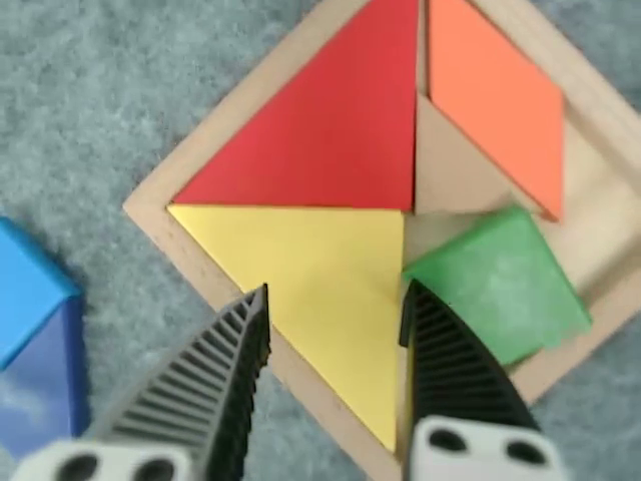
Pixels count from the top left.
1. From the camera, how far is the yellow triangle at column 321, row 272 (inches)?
5.2 in.
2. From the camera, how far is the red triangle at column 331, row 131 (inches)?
5.1 in.
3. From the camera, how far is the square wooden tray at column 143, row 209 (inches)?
5.3 in.
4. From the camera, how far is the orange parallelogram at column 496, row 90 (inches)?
4.8 in.
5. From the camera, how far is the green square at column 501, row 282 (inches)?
4.9 in.
